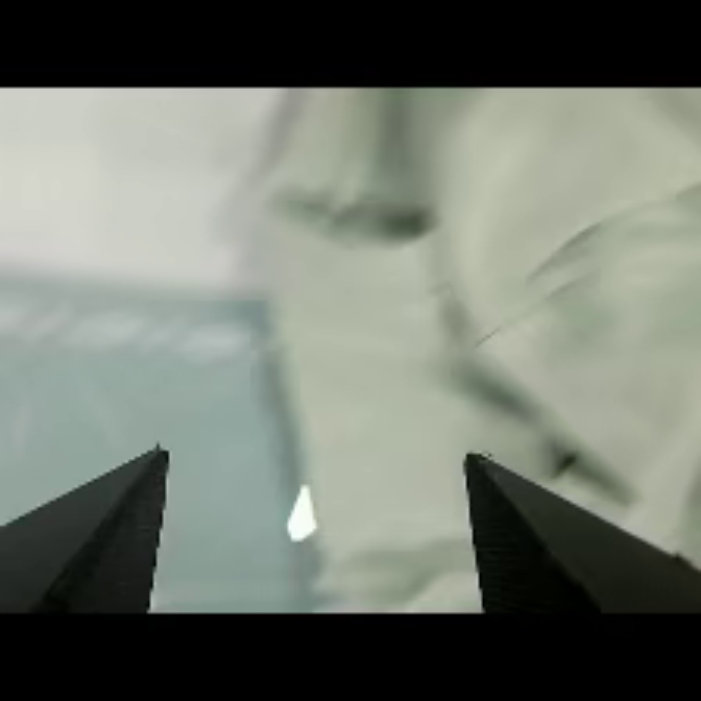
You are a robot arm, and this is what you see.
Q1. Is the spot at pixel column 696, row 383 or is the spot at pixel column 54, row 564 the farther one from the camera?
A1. the spot at pixel column 696, row 383

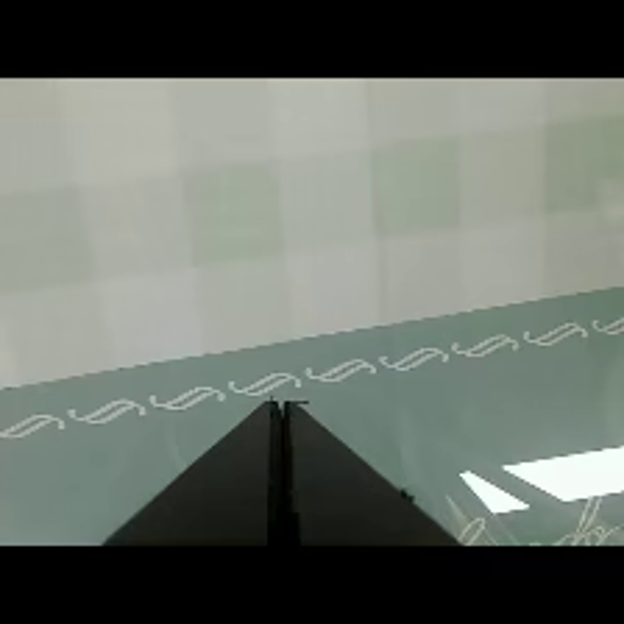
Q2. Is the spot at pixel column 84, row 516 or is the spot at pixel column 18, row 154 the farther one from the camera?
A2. the spot at pixel column 84, row 516

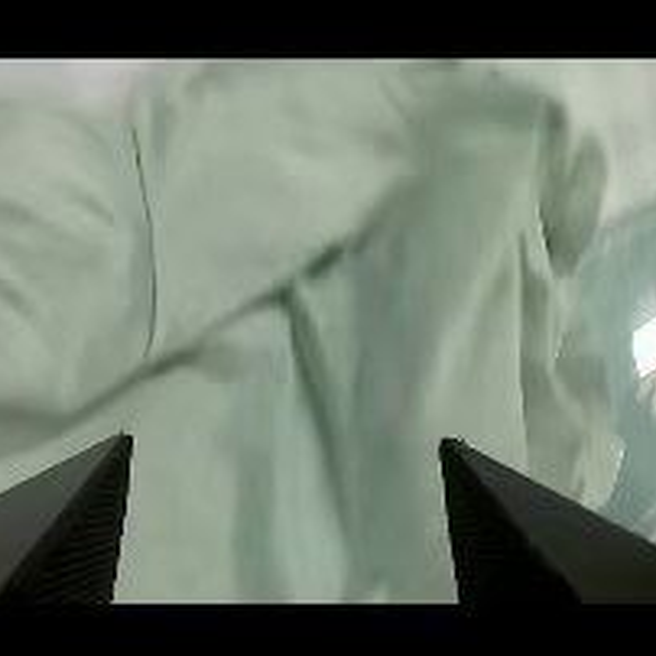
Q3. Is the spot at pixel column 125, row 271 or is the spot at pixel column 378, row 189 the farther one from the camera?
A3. the spot at pixel column 378, row 189

